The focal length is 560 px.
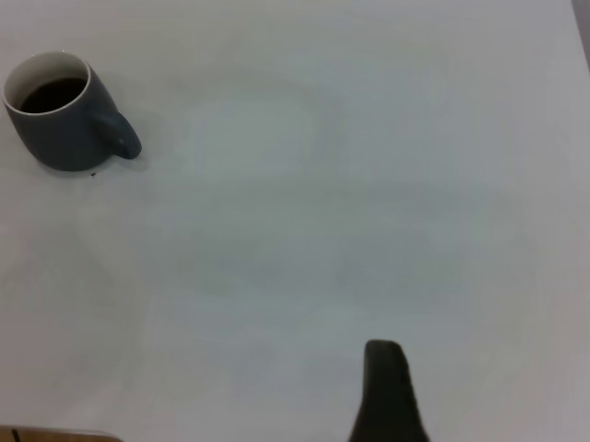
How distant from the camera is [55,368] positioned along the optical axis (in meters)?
0.478

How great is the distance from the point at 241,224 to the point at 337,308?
0.410ft

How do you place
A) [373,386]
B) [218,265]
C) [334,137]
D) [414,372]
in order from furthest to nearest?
[334,137]
[218,265]
[414,372]
[373,386]

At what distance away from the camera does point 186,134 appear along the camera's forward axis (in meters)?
0.601

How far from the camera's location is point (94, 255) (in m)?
0.531

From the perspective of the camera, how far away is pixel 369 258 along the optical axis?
52.6cm

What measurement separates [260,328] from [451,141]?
284 mm

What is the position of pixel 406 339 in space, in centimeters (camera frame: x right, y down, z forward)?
(10.0, 9.8, 48.7)

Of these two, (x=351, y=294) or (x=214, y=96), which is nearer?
(x=351, y=294)

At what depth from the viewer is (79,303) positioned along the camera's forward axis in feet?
1.665

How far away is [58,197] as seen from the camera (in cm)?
56.4

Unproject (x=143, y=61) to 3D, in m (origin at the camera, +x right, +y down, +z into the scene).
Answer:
(-0.170, -0.191, 0.655)

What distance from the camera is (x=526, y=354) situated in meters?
0.479

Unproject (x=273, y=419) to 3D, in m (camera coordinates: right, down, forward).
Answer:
(-0.013, 0.157, 0.455)

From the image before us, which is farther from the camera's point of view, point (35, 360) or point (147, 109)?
point (147, 109)

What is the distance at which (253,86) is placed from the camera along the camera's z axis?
63.4 centimetres

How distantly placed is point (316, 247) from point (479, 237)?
0.155 metres

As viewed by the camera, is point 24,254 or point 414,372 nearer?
point 414,372

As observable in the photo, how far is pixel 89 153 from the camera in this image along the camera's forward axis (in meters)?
0.563

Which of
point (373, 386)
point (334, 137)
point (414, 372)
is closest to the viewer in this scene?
point (373, 386)

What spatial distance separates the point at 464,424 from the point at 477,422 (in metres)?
0.011

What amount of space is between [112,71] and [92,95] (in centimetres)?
13.4

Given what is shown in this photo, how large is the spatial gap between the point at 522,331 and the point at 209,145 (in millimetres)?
353
